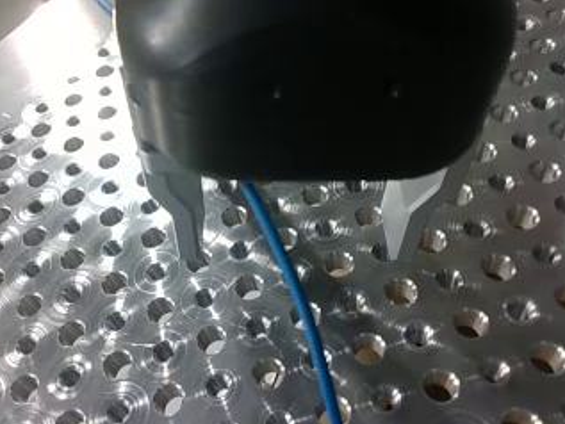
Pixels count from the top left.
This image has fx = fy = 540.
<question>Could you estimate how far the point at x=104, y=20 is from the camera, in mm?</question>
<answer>268 millimetres</answer>
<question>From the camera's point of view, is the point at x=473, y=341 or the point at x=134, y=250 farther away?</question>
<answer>The point at x=134, y=250</answer>
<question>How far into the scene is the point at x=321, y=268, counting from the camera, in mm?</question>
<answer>167 millimetres</answer>
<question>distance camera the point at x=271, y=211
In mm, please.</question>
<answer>183 millimetres</answer>
